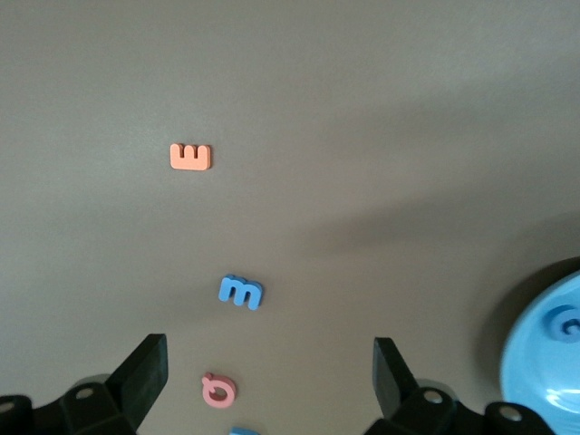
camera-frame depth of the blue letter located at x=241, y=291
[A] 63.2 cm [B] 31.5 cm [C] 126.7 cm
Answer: B
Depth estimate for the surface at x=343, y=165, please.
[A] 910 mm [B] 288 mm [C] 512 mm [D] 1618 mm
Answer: B
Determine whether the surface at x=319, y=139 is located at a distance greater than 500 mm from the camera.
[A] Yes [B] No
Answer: B
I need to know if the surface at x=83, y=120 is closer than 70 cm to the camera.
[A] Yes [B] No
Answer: A
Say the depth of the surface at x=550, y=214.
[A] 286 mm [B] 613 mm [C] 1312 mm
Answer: A
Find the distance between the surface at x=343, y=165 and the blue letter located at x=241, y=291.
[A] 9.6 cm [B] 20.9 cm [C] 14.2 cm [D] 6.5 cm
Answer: C
